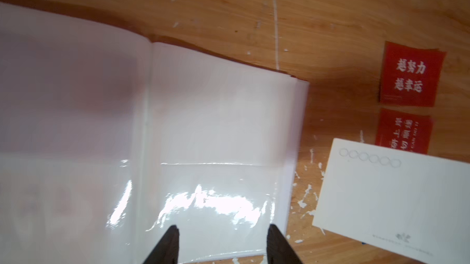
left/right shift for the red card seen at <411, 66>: Right by 34cm.
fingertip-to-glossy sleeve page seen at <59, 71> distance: 19cm.
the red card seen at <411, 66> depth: 31cm.
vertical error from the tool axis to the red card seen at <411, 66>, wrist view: Up by 5cm.
